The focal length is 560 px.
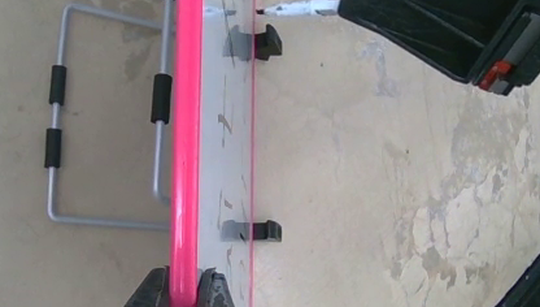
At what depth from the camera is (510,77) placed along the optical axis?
295 mm

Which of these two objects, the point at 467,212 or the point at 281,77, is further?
the point at 467,212

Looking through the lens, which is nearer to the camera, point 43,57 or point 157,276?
point 157,276

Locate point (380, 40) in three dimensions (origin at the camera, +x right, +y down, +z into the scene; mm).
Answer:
(103, -105, 548)

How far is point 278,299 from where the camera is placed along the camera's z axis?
44.1 centimetres

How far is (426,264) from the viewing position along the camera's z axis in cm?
53.3

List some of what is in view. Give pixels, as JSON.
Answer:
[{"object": "wire stand", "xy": [57, 86]}]

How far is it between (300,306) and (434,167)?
0.669 feet

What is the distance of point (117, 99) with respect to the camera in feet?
1.306

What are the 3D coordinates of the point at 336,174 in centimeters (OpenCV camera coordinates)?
(5.7, 1.9, 49.3)

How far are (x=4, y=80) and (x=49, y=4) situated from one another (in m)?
0.065

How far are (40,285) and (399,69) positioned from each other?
0.380 meters

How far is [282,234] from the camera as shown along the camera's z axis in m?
0.453

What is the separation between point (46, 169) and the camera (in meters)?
0.363

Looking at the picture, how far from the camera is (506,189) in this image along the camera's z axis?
610mm

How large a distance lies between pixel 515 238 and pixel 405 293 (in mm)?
167

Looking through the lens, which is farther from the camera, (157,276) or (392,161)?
(392,161)

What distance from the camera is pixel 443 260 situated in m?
0.544
